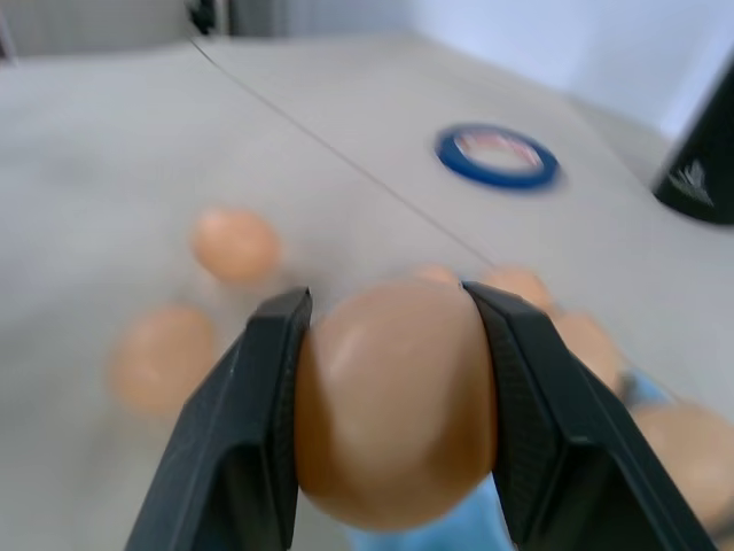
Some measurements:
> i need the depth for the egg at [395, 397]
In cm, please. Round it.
7 cm, roughly.
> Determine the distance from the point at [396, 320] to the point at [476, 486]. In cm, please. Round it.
The distance is about 3 cm.
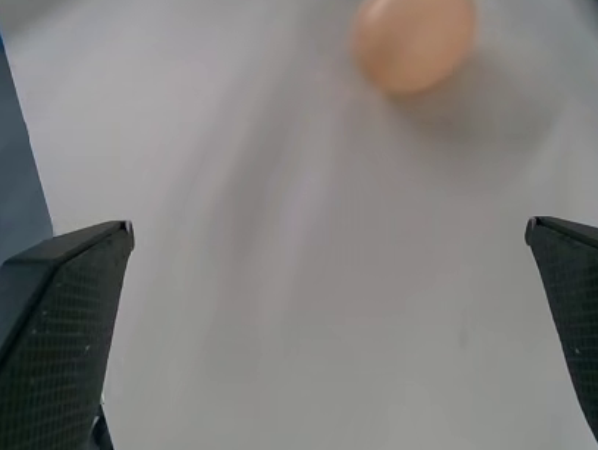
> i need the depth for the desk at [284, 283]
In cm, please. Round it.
19 cm, roughly.
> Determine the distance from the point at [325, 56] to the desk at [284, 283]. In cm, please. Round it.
The distance is about 10 cm.
